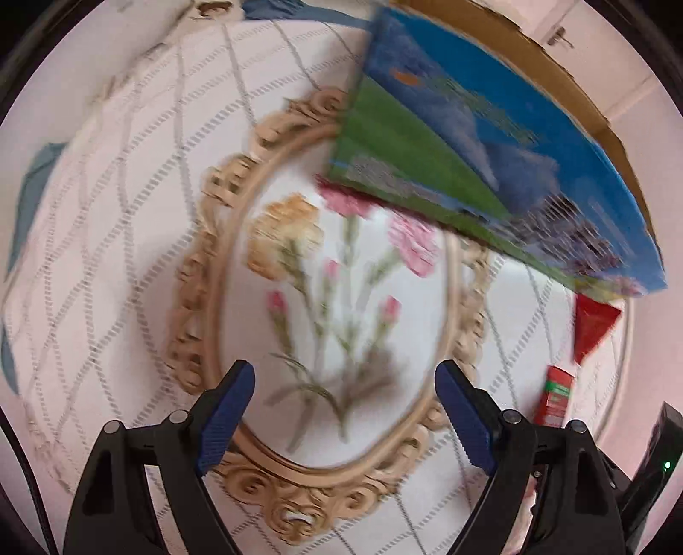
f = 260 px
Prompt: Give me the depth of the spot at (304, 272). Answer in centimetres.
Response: 14.9

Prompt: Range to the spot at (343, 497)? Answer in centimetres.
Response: 13.4

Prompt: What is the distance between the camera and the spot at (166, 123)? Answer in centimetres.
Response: 15.4

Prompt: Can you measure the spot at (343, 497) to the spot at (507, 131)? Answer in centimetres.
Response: 21.7

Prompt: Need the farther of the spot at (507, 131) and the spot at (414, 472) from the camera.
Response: spot at (414, 472)

